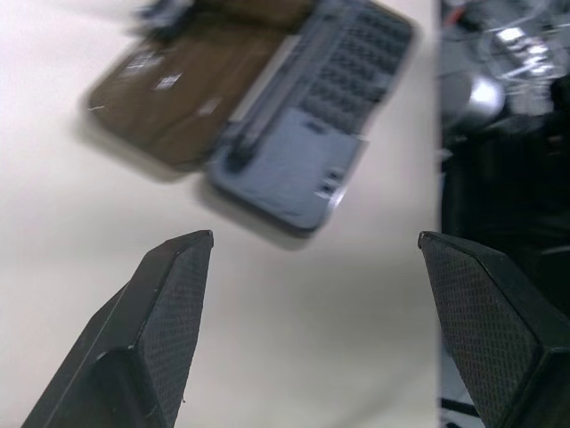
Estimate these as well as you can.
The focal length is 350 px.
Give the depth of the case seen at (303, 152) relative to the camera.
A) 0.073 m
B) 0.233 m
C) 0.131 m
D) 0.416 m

B

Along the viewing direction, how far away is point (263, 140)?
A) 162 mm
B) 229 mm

B

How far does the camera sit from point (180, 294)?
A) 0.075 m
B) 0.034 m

A

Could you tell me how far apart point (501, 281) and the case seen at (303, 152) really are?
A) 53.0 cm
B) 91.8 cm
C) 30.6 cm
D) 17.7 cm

D

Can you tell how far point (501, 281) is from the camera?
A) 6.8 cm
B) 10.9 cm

A

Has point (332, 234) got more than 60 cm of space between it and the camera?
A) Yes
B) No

B

